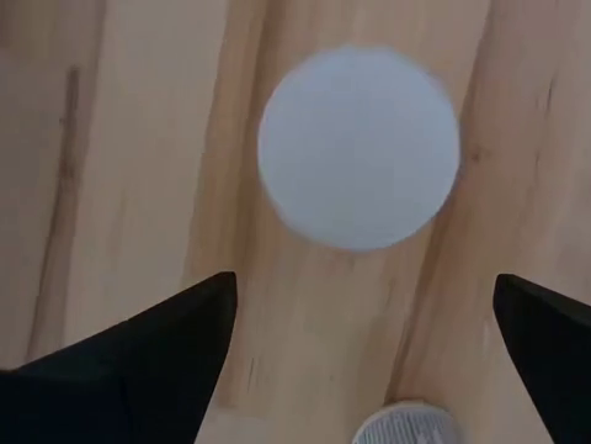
Does the spot at pixel <163, 357> or the spot at pixel <1, 80> sit farther from the camera? spot at pixel <1, 80>
How far does the spot at pixel <573, 54> lie from the point of view of this shot? Use inches. A rough figure will do. 5
What's the distance to the spot at pixel <351, 218> from the camera position? Use inches. A rough figure will do. 4
What is the depth value of the spot at pixel <88, 331>? Use inches. A rough figure will do. 7
How far from the camera would you say the spot at pixel <437, 289> is? Use inches. A rough figure will do. 6
What distance separates the spot at pixel <163, 357> from the spot at pixel <360, 423>? Use inches. A rough figure will do. 5
